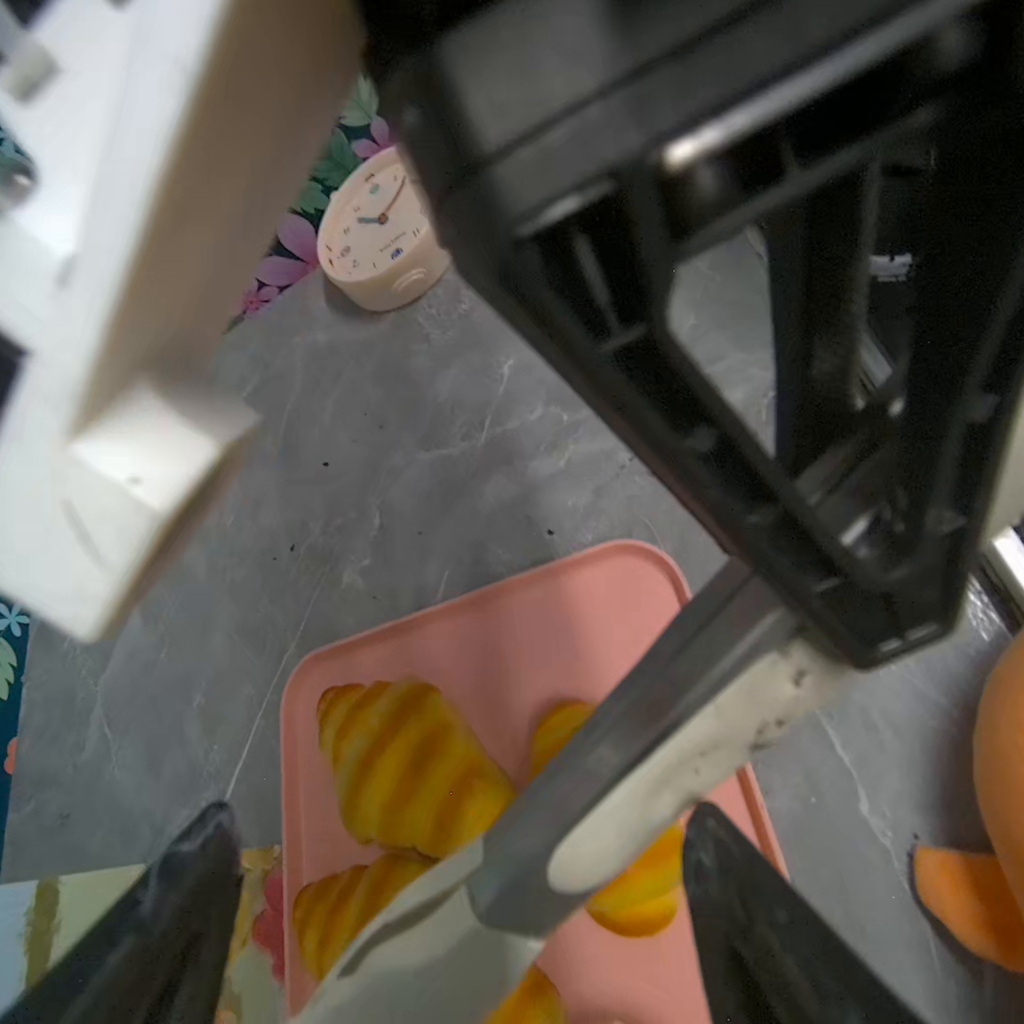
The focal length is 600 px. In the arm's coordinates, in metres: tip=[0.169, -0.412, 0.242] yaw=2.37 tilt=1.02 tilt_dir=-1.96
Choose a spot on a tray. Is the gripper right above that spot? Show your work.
Tray: pixel (537, 640)
Where the gripper would land: (498, 836)
Offset right in the picture: about -0.079 m (as if seen from straight overhead; perspective puts the point's pixel right of the landing spot)
Offset up in the picture: about 0.083 m
Picture right, in the arm's axes = (cos(yaw), sin(yaw)) = (cos(2.37), sin(2.37)) = (-0.717, 0.697)
Picture up, in the arm's axes = (-sin(yaw), cos(yaw)) = (-0.697, -0.717)
Move = offset right * picture right + offset up * picture up = -0.079 * (-0.717, 0.697) + 0.083 * (-0.697, -0.717) = (-0.001, -0.115) m
New position = tip + move = (0.169, -0.412) + (-0.001, -0.115) = (0.168, -0.527) m
Length of the move = sqrt((-0.001)^2 + (-0.115)^2) = 0.115 m
Lined up (within 0.02 m)? 0.115 >= 0.02, so no
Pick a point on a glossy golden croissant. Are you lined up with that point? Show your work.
Glossy golden croissant: pixel (424, 792)
Where the gripper would land: (498, 836)
Offset right in the picture: about -0.129 m
Offset up in the picture: about 0.010 m
Picture right, in the arm's axes = (cos(yaw), sin(yaw)) = (cos(2.37), sin(2.37)) = (-0.717, 0.697)
Picture up, in the arm's axes = (-sin(yaw), cos(yaw)) = (-0.697, -0.717)
Move = offset right * picture right + offset up * picture up = -0.129 * (-0.717, 0.697) + 0.010 * (-0.697, -0.717) = (0.086, -0.097) m
New position = tip + move = (0.169, -0.412) + (0.086, -0.097) = (0.255, -0.509) m
Length of the move = sqrt(0.086^2 + (-0.097)^2) = 0.130 m
Lined up (within 0.02 m)? 0.130 >= 0.02, so no
